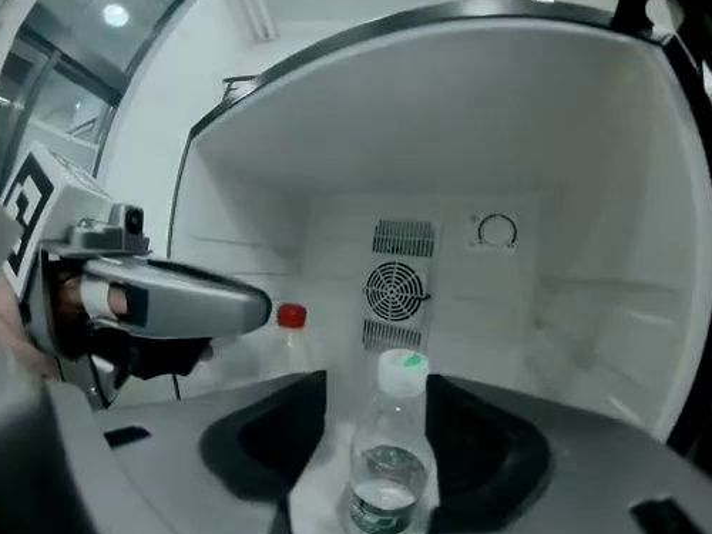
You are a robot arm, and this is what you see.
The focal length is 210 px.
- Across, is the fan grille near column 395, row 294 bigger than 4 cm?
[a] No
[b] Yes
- b
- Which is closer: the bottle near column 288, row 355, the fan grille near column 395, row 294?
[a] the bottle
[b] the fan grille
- a
